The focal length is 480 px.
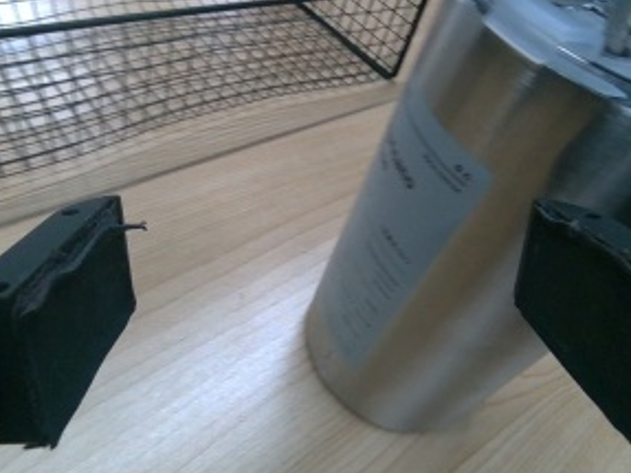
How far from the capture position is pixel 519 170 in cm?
10.7

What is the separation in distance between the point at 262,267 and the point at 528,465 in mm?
148

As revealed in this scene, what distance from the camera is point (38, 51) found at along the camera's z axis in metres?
0.311

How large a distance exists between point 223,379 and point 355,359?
0.058 metres

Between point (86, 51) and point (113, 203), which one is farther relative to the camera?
point (86, 51)

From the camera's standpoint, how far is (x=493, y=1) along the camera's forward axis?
0.098 m

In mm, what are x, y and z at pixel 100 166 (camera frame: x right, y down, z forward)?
(-121, -39, 261)

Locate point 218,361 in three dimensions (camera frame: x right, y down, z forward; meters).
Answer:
(-0.042, 0.054, 0.206)

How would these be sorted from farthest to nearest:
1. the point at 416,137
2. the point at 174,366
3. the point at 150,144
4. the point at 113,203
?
the point at 150,144, the point at 174,366, the point at 416,137, the point at 113,203

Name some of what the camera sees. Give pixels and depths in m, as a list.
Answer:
- tumbler (500, 205): 0.115 m

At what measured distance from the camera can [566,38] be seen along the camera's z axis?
9.2cm

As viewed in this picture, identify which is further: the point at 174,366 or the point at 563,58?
the point at 174,366

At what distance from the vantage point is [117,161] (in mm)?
266

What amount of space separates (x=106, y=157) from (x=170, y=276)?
0.090 meters

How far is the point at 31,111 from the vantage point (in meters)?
0.276

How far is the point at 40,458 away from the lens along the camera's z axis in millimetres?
168

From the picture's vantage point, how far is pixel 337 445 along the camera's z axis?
196 millimetres

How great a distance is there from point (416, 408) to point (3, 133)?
259 mm
